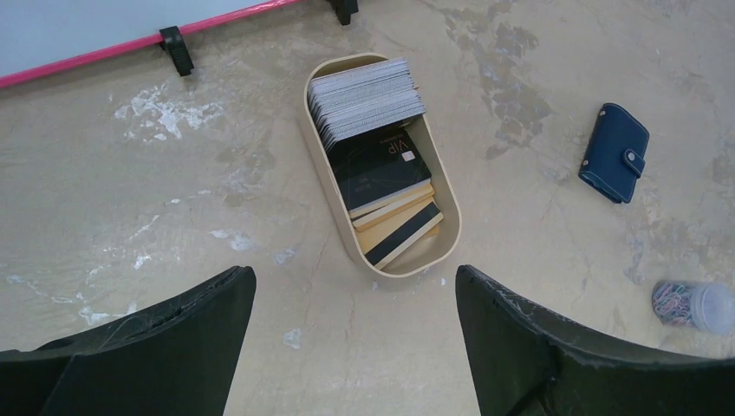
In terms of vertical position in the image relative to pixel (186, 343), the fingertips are further up.
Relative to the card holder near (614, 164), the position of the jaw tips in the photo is lower.
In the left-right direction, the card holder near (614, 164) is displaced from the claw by 30 centimetres right.
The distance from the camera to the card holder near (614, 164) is 44 centimetres.
